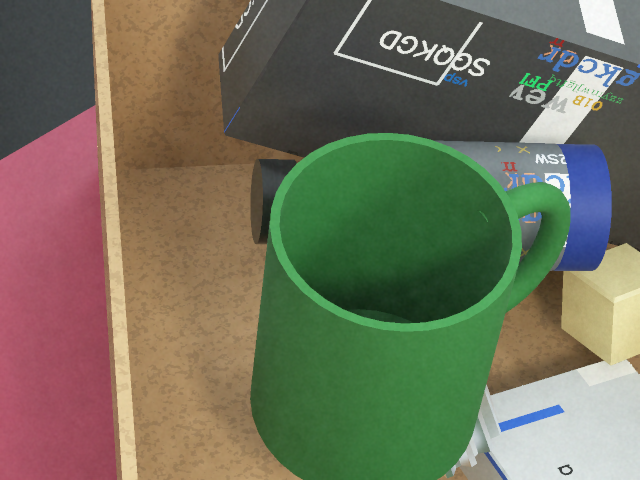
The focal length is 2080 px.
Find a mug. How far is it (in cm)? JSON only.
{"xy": [393, 265], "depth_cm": 72.0}
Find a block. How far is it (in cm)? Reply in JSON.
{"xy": [605, 305], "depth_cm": 77.3}
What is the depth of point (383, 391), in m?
0.648
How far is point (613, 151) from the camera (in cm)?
77.8
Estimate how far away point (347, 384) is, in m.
0.648
